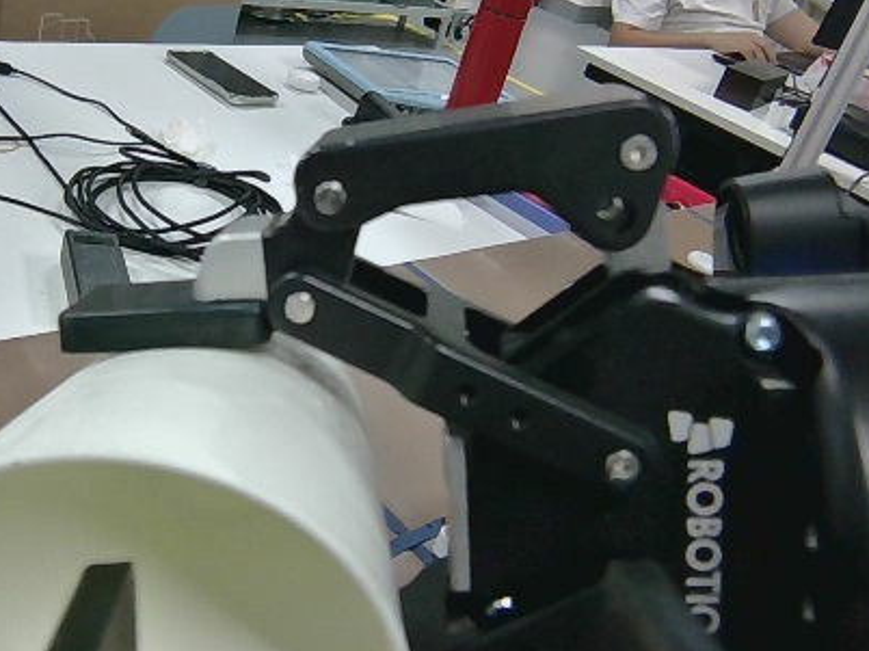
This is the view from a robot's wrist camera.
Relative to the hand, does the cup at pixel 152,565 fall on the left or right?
left
